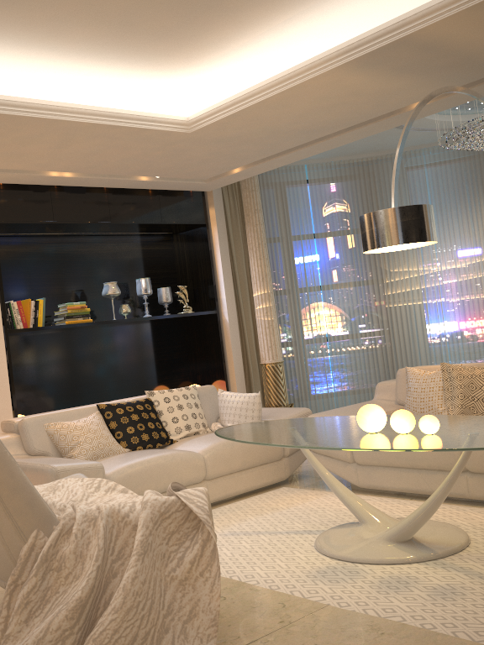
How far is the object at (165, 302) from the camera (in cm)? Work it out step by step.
Endpoints: (164, 287), (167, 314)
Physical span: about 28.9 cm
Span in the image = sqrt((167 - 164)^2 + (314 - 287)^2) = 27 px
Focal length: about 750 px
Distance from the camera = focal length * physical span / span in the image = 750 * 28.9 / 27 = 802.8 cm
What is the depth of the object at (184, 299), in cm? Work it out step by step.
Endpoints: (180, 285), (186, 313)
Physical span: about 29.8 cm
Span in the image = sqrt((186 - 180)^2 + (313 - 285)^2) = 29 px
Distance from the camera = focal length * physical span / span in the image = 750 * 29.8 / 29 = 770.7 cm
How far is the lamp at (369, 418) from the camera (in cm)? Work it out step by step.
Endpoints: (355, 418), (387, 418)
Physical span: about 15.5 cm
Span in the image = 387 - 355 = 32 px
Distance from the camera = focal length * physical span / span in the image = 750 * 15.5 / 32 = 363.3 cm
